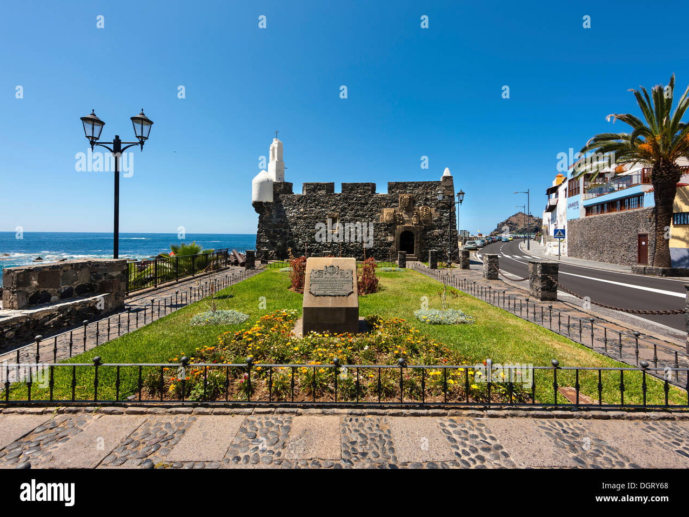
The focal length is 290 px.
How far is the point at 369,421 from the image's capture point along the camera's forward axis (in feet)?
12.0

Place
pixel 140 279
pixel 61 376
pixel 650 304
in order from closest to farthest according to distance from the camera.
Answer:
pixel 61 376, pixel 650 304, pixel 140 279

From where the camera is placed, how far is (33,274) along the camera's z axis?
7000 mm

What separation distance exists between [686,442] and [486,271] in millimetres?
13195

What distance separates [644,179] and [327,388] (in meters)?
31.3

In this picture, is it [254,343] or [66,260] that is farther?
[66,260]

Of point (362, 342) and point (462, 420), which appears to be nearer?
point (462, 420)

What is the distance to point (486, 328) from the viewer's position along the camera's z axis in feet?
23.6

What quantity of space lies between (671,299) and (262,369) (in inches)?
590

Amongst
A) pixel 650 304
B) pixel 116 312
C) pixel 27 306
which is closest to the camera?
pixel 27 306

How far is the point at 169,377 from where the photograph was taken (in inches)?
182

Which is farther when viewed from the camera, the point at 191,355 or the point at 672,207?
the point at 672,207

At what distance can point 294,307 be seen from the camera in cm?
912

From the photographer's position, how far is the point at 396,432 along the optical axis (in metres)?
3.43

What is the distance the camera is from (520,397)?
13.6 feet

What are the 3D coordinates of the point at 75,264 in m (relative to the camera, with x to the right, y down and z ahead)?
(-7.45, 0.16, 7.91)

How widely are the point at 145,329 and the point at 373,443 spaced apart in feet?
20.9

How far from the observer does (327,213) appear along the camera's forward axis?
24.6 metres

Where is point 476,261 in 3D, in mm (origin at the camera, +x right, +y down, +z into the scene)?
(13029, 300, 28124)

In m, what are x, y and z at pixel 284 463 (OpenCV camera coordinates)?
(-0.61, 2.09, 2.91)

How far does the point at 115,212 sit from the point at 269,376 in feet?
29.1

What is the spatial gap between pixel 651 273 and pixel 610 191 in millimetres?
13562

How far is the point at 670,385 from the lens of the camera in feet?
15.1
